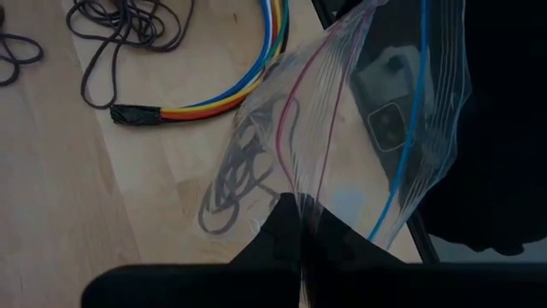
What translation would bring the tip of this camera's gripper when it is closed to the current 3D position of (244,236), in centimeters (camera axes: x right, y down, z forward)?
(-3.7, 5.1, 13.2)

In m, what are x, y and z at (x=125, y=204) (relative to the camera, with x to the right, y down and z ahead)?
(-0.123, 0.039, 0.224)

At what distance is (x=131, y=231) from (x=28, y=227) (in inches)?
2.77

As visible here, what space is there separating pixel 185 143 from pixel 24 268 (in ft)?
0.477

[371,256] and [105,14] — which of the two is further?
[105,14]

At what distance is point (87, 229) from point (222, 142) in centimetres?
12.8

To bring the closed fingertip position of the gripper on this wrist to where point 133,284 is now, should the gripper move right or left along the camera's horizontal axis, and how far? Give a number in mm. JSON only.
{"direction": "left", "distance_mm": 28}

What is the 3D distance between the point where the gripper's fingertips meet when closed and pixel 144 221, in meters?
0.169

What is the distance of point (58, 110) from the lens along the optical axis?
0.226 m

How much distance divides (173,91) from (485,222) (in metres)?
0.496

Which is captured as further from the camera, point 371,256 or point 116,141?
point 116,141

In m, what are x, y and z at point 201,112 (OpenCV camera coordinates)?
(-0.066, -0.039, 0.246)

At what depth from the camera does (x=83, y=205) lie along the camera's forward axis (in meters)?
0.216

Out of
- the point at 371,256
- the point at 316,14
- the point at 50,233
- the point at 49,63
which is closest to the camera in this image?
the point at 371,256

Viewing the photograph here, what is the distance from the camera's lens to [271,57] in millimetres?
281

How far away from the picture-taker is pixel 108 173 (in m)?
0.226

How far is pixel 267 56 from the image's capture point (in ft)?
0.922

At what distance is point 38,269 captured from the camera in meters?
0.200

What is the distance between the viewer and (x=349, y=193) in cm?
27.8

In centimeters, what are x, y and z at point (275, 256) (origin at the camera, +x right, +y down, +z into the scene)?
(0.0, 2.2, 6.0)

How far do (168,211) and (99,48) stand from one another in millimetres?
159

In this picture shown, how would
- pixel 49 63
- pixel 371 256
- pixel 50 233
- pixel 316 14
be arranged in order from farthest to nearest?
pixel 316 14
pixel 49 63
pixel 50 233
pixel 371 256

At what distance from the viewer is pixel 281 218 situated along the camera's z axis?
0.081m

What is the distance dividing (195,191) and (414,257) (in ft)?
0.758

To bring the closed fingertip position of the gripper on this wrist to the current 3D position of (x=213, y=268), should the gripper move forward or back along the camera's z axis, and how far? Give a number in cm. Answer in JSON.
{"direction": "back", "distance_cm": 7.4}

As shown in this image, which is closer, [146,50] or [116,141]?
[116,141]

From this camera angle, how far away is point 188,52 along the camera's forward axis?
0.875 ft
